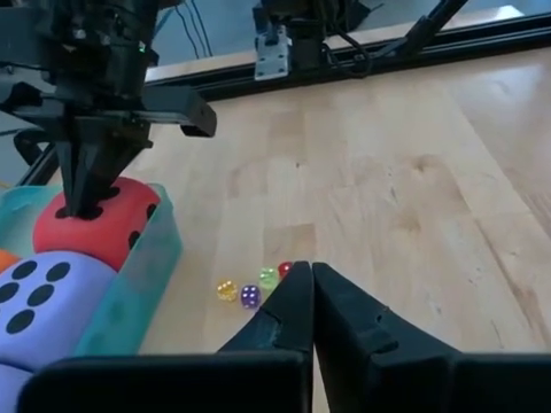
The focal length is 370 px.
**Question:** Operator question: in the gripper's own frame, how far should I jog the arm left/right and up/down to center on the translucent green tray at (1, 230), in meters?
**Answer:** Left: 0.287 m, down: 0.089 m

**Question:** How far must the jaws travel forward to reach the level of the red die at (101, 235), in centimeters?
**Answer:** About 15.1 cm

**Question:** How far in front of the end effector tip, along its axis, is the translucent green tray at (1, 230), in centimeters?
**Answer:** About 24.3 cm

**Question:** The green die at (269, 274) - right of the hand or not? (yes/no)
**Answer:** No

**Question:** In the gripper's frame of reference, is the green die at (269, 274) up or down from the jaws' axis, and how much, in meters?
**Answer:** Down: 0.102 m

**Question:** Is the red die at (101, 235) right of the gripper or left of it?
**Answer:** Left

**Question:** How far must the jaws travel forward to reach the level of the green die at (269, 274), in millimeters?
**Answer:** About 179 mm

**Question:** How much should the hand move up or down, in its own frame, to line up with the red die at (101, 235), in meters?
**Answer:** Down: 0.054 m

